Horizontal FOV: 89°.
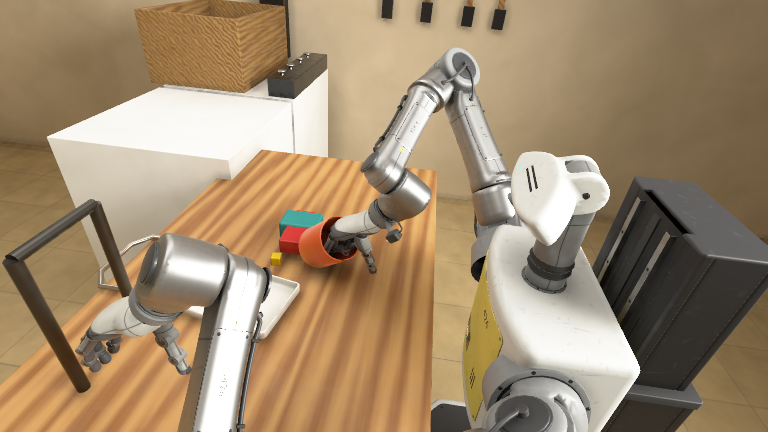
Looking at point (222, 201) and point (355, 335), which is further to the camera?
point (222, 201)

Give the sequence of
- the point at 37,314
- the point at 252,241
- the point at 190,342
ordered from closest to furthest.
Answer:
the point at 37,314 < the point at 190,342 < the point at 252,241

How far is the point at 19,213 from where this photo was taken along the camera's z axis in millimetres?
2305

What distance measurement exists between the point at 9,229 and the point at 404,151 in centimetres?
254.0

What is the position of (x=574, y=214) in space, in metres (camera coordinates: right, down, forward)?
(0.251, -0.002, 0.521)

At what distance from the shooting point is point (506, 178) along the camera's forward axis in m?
0.85

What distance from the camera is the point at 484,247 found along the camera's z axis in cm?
77.2

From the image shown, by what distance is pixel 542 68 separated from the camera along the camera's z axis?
7.569 feet

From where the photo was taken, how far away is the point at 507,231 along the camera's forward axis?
0.73m

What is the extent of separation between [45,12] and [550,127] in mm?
3253

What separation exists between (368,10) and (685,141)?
2.07 meters

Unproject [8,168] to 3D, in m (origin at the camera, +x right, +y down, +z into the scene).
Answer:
(-2.579, -0.326, 2.719)

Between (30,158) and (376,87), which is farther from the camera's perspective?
(30,158)

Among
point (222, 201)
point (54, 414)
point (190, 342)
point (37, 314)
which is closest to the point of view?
point (37, 314)

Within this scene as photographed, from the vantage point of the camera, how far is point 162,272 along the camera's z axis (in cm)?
41.9

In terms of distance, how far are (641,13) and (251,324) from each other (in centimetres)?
253.5

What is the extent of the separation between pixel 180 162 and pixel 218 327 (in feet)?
3.13

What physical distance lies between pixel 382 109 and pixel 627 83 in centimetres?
144.7

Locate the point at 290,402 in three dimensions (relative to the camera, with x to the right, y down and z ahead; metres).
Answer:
(-0.155, 0.309, 0.655)

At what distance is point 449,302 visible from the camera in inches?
77.48

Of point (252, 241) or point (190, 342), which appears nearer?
point (190, 342)

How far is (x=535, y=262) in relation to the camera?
1.938 feet

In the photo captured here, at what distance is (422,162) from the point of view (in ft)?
8.92
